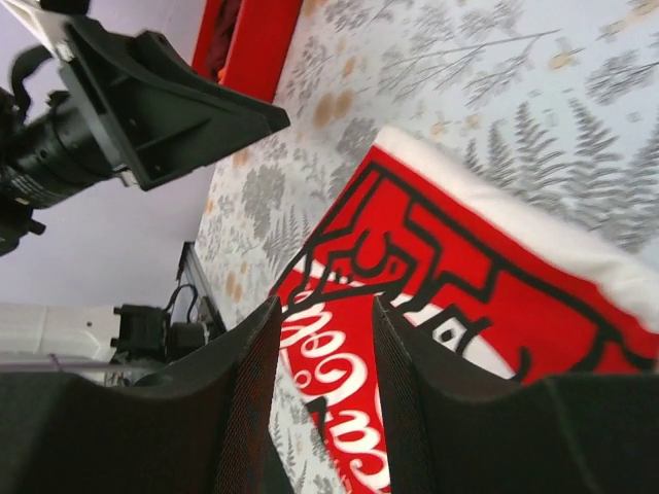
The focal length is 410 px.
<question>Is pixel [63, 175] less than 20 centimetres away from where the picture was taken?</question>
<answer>no</answer>
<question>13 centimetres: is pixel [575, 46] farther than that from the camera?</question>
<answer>yes</answer>
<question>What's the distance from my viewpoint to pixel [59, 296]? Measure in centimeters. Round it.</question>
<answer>81 centimetres</answer>
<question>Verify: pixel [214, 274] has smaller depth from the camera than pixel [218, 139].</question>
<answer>no</answer>
